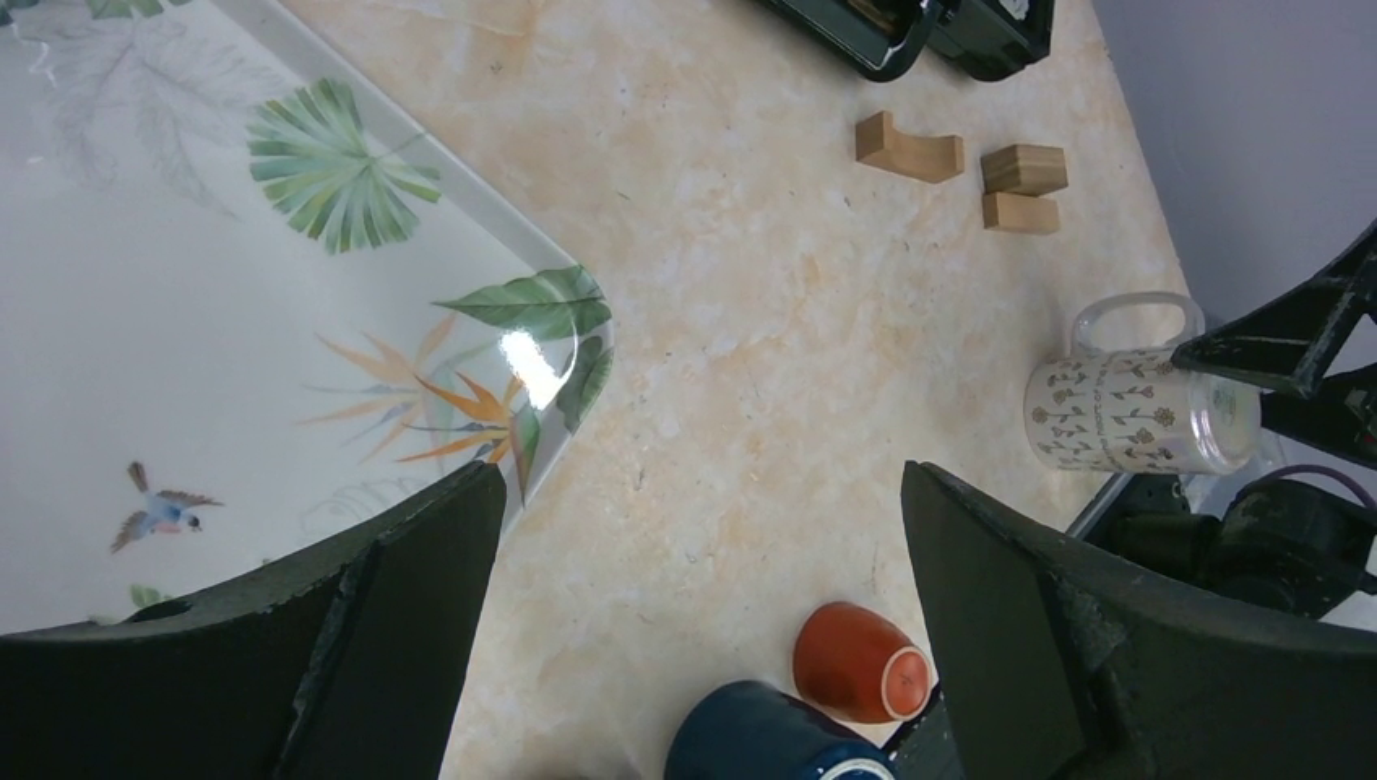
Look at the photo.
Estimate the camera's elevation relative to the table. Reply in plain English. It's 32.4 centimetres up.
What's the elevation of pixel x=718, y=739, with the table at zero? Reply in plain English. It's 2.7 centimetres up.
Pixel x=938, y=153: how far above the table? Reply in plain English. Its height is 1.6 centimetres.
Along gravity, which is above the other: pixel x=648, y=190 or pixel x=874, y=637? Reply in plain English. Pixel x=874, y=637 is higher.
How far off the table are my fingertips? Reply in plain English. The tips are 19.5 centimetres up.
